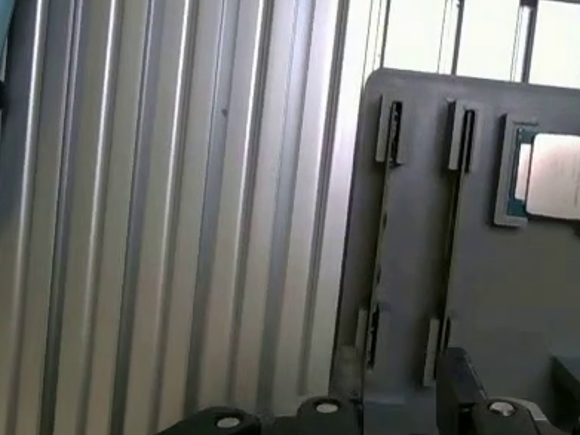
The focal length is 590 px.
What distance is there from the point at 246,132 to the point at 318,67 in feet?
0.171

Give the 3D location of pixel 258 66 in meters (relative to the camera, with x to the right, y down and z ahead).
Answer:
(-0.017, -0.082, 0.317)

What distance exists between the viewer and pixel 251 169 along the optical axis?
0.324 meters

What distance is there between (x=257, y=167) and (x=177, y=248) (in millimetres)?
63

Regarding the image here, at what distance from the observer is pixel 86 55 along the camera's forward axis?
32.7cm

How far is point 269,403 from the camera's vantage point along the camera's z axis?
0.332 m

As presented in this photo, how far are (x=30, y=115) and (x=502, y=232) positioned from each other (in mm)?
263

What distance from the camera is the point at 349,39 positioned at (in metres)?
0.309

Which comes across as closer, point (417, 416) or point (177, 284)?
point (417, 416)

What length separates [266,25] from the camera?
31.6 centimetres

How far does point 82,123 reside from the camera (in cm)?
32.9

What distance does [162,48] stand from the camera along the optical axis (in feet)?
1.051

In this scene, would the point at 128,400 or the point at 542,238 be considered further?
the point at 128,400

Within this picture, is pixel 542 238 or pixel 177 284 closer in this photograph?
pixel 542 238

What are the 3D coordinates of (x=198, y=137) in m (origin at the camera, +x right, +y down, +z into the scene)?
(-0.049, -0.044, 0.322)

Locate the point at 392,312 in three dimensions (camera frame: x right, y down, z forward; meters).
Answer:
(0.055, 0.051, 0.311)

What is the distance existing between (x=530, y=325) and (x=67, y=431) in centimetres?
26.2

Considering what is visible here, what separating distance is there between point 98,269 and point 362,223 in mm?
147

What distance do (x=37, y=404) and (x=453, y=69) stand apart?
0.295 m

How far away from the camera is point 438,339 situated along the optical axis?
299mm

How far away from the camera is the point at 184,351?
332 mm
